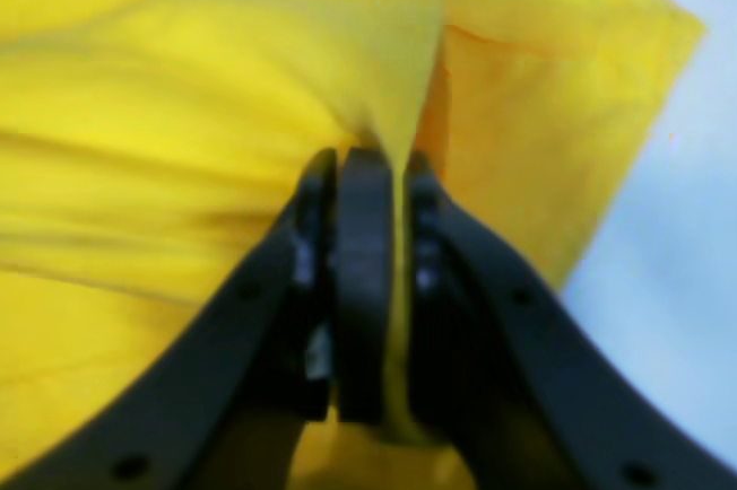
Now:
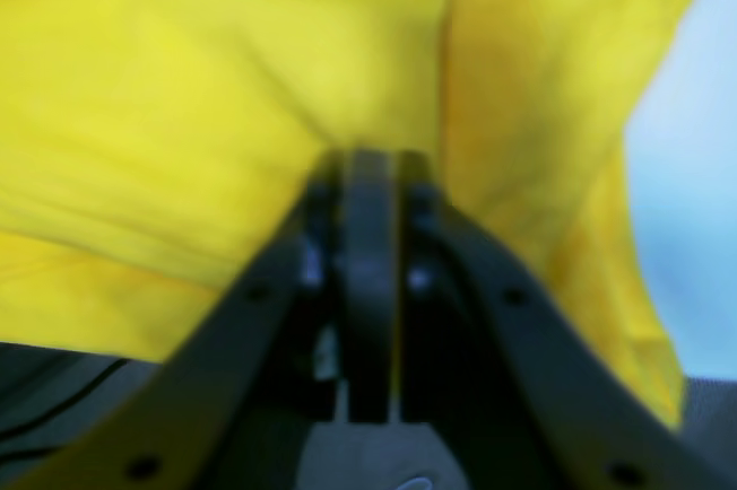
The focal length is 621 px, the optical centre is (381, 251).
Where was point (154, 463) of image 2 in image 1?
on the gripper
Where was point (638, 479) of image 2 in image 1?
on the gripper
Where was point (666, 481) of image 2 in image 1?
on the gripper
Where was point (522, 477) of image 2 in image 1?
on the gripper
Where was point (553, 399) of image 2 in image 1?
on the gripper
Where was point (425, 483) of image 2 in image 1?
out of view
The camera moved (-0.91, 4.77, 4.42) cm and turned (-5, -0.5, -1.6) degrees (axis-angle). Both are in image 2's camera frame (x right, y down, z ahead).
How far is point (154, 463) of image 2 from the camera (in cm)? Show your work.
Same point in image 1: it moves with the camera, so can't triangulate
Depth ≈ 6.1 cm
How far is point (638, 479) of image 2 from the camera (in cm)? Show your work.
Same point in image 1: it moves with the camera, so can't triangulate
Depth ≈ 5.9 cm
